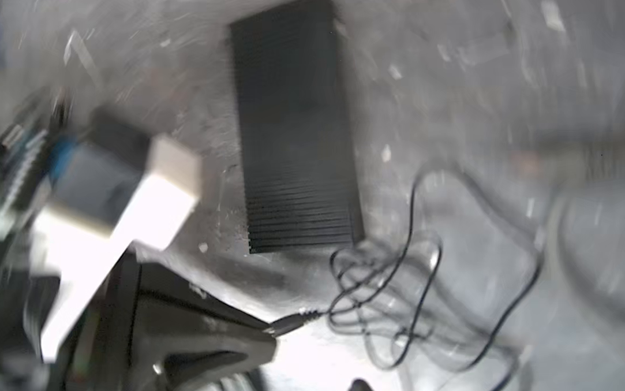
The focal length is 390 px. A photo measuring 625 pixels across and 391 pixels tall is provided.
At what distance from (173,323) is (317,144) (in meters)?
0.12

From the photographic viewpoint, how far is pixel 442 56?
227 millimetres

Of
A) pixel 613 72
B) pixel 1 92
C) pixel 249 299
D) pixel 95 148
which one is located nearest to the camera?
pixel 95 148

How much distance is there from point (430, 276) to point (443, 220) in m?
0.03

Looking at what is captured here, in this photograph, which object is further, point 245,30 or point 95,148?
point 245,30

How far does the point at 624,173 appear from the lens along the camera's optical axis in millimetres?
204

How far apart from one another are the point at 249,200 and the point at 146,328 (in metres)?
0.09

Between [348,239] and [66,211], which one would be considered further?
[348,239]

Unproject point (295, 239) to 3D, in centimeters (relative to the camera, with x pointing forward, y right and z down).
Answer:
(22.7, -1.1, 2.3)

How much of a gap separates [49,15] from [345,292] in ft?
1.18

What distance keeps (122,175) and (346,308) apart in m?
0.17

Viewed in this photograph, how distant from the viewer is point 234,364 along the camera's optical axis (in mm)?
207

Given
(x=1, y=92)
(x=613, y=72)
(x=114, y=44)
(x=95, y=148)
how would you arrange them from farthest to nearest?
(x=1, y=92)
(x=114, y=44)
(x=613, y=72)
(x=95, y=148)

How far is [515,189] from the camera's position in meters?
0.22

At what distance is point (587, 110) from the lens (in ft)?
0.68

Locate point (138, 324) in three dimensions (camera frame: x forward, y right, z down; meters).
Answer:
(0.167, -0.078, 0.054)

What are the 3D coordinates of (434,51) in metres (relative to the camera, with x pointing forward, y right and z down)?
(0.229, 0.067, -0.077)

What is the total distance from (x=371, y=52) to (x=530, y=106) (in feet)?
0.29

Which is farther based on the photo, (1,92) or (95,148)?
(1,92)

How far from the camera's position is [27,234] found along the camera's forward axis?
125 mm

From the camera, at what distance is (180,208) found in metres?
0.14

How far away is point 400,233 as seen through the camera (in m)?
0.24

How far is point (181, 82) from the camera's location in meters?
0.28
